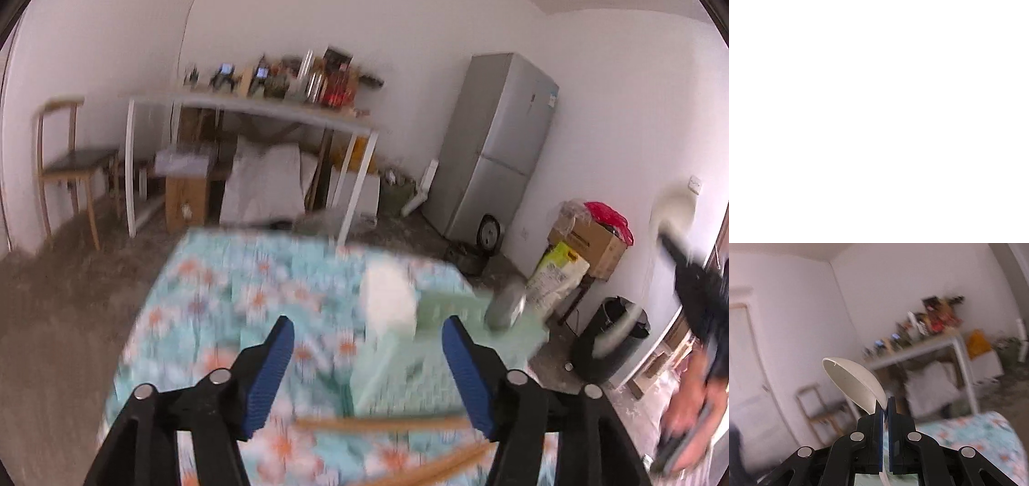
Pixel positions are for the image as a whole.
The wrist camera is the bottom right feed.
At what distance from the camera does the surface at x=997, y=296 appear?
about 5.6ft
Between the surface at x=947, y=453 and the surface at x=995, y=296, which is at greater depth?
the surface at x=995, y=296
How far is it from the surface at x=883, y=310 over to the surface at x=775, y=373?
about 5.8ft
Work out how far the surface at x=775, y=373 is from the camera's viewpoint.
about 5.5ft
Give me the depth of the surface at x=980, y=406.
about 4.3ft
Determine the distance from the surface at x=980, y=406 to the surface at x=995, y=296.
about 4.8ft
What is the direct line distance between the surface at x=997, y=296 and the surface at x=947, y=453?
about 7.9ft
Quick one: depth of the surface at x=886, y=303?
about 8.2ft
